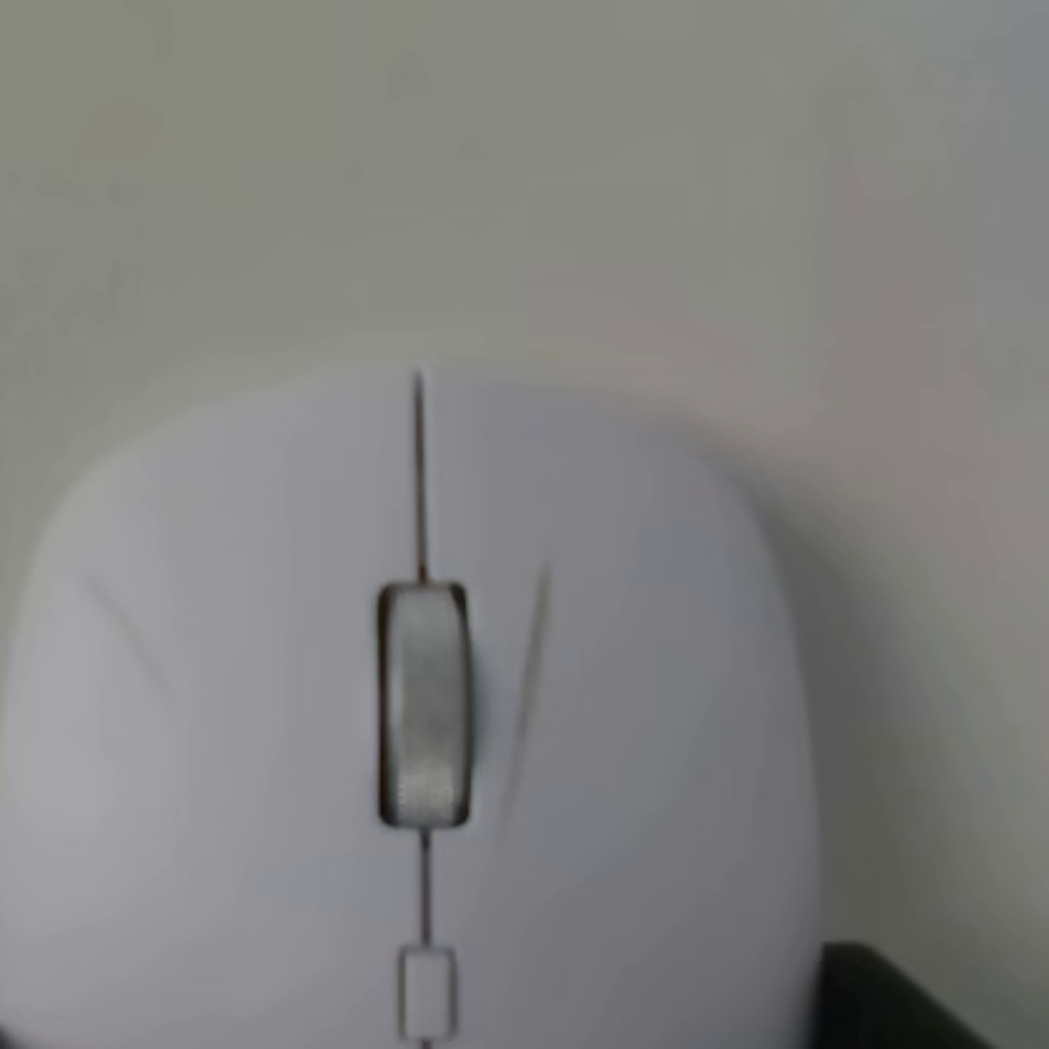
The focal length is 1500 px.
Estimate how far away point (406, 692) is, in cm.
10.1
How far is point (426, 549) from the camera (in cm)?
10.5
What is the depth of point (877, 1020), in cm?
10.2
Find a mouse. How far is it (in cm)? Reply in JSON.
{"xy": [401, 839], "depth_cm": 10.0}
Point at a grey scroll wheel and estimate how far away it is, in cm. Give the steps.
Location: (424, 614)
Endpoints: (426, 584), (426, 829)
Size in pixels = 829 - 584 = 245 px
True size ≈ 1.7 cm
Depth = focal length × true size / size in pixels = 1500 × 1.7 / 245 = 10.4 cm
